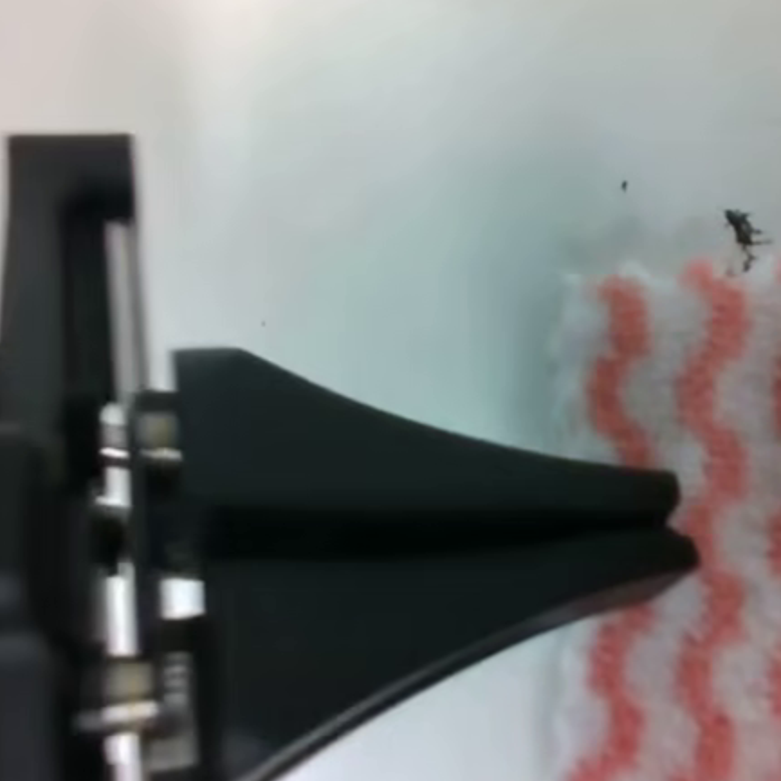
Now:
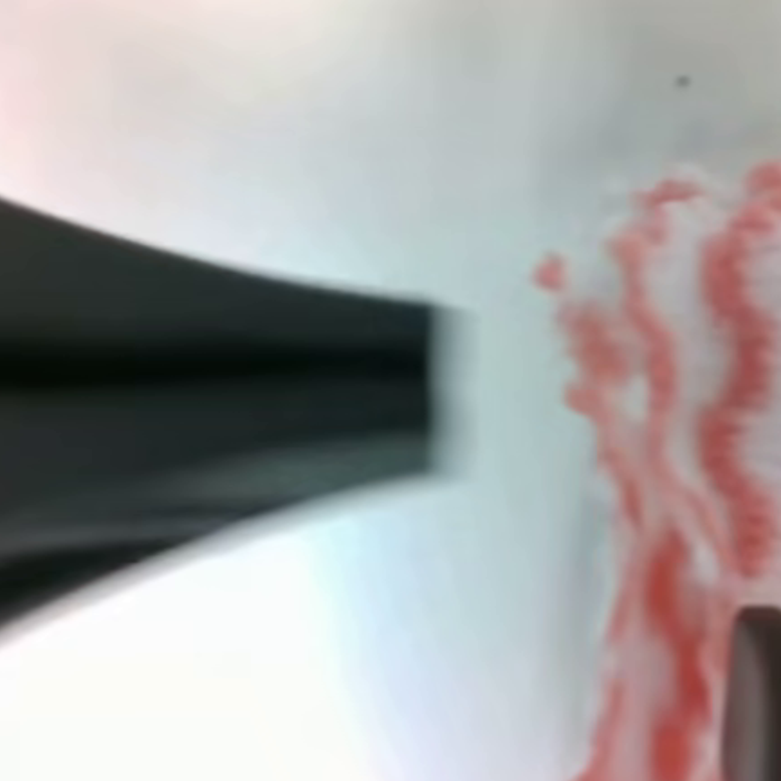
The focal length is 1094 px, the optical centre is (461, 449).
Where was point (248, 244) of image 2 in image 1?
[248, 318]
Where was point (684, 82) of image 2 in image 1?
[625, 187]
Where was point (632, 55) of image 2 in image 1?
[583, 161]
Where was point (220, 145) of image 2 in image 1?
[225, 231]
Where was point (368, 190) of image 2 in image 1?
[356, 272]
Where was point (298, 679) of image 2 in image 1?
hidden
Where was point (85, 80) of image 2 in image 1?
hidden
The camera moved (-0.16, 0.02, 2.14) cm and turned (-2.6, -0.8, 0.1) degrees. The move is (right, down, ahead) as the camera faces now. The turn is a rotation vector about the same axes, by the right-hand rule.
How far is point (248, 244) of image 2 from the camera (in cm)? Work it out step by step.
In image 1: (248, 318)
Lens distortion: small
Without the rotation = (248, 318) rotated by (2.6, 0.8, -0.1) degrees = (262, 268)
Disparity in y = 268 − 244 = 24 px
Pixels from centre = 268 − 449 = -181 px
Depth = (focal length × move down − pixels from centre × move ahead) / disparity = (1094 × 0.02 − (-181) × 2.14) / 24 = (21.88 − (-387.34)) / 24 = 409.22 / 24 = 17.1 cm
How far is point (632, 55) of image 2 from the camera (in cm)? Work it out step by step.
In image 1: (583, 161)
Lens distortion: small
Without the rotation = (583, 161) rotated by (2.6, 0.8, -0.1) degrees = (600, 106)
Disparity in y = 106 − 55 = 51 px
Pixels from centre = 106 − 449 = -343 px
Depth = (focal length × move down − pixels from centre × move ahead) / disparity = (1094 × 0.02 − (-343) × 2.14) / 51 = (21.88 − (-734.02)) / 51 = 755.9 / 51 = 14.8 cm
